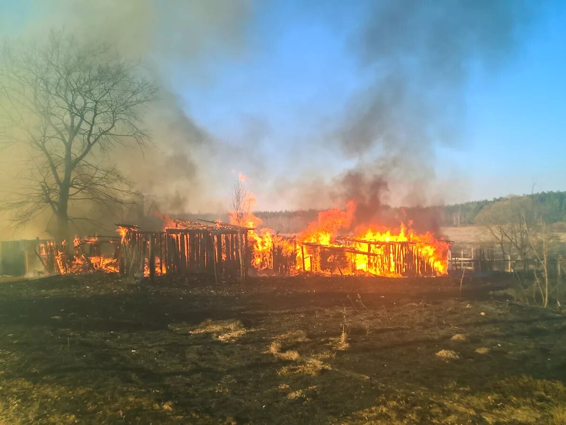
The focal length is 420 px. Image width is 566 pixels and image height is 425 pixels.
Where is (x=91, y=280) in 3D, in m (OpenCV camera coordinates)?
(-7.20, 2.55, 15.57)

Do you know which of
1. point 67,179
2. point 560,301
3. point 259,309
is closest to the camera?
point 259,309

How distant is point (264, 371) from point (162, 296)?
761 centimetres

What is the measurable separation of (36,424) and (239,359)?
300 cm

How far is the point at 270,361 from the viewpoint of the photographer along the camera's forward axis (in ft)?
21.6

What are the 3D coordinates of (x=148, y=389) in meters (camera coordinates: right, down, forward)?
(-1.73, 2.28, 5.35)

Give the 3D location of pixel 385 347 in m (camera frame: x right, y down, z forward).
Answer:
(1.75, 2.33, 7.41)

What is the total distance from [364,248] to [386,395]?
1529 centimetres

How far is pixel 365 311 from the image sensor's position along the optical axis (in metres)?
10.6

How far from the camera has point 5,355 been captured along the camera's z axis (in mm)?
6821

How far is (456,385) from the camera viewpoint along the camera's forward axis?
5628 millimetres

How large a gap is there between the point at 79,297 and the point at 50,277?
498 centimetres

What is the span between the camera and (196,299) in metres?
12.4

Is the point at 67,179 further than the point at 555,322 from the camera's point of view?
Yes

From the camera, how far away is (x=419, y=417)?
15.4 ft

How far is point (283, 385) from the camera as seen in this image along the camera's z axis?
5589 millimetres

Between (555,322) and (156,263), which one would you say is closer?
(555,322)

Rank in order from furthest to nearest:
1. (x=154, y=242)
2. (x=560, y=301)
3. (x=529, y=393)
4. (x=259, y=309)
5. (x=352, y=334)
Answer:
1. (x=154, y=242)
2. (x=560, y=301)
3. (x=259, y=309)
4. (x=352, y=334)
5. (x=529, y=393)

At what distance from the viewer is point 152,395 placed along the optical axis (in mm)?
5183

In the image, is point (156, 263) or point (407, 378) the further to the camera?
point (156, 263)

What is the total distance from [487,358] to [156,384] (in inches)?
199

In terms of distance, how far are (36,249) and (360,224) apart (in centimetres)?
1771

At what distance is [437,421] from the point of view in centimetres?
460
